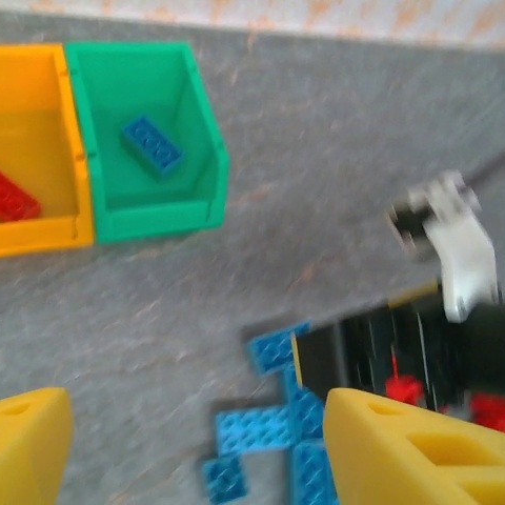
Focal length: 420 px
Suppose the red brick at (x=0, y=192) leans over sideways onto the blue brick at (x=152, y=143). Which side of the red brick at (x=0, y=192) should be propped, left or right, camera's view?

right

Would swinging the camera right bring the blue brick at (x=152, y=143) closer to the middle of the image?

no

